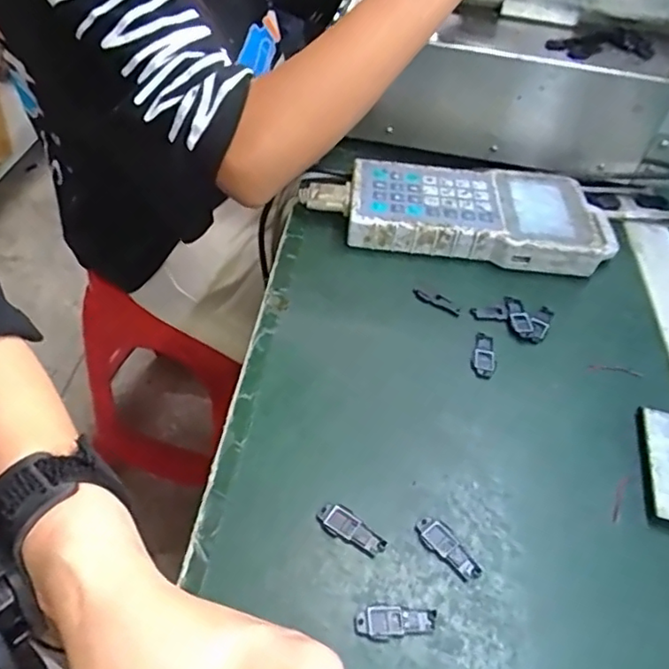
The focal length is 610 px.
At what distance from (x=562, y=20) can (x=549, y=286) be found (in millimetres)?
254

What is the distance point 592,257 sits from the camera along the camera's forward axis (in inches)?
18.90

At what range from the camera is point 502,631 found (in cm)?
30.3

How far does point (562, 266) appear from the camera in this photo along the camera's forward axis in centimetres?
48.7

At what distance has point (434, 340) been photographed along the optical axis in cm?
43.7

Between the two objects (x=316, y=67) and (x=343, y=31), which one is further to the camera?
(x=316, y=67)

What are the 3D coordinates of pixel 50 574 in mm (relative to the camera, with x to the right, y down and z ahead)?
(-102, 86, 218)

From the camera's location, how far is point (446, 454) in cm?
37.0

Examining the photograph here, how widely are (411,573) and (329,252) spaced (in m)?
0.263

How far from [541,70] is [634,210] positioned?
0.163m

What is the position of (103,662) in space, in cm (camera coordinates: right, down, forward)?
(-7.2, 10.3, 19.0)

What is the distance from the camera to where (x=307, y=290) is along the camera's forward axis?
0.458m

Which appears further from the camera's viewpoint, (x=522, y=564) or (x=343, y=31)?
(x=343, y=31)

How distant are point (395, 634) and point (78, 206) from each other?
25.65 inches

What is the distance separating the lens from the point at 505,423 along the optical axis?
388 millimetres

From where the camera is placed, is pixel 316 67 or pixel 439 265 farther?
pixel 316 67

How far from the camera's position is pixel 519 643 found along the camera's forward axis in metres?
0.301

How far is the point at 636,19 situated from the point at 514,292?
0.298m

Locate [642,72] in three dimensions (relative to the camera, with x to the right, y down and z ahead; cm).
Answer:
(25.6, -21.8, 50.6)

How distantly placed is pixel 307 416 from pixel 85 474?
0.511 ft

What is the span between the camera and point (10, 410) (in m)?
0.290

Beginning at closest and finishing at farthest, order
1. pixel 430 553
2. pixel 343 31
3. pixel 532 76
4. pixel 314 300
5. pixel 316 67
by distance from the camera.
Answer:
pixel 430 553 → pixel 314 300 → pixel 532 76 → pixel 343 31 → pixel 316 67

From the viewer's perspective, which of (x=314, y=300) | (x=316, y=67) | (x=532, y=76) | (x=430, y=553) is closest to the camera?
(x=430, y=553)
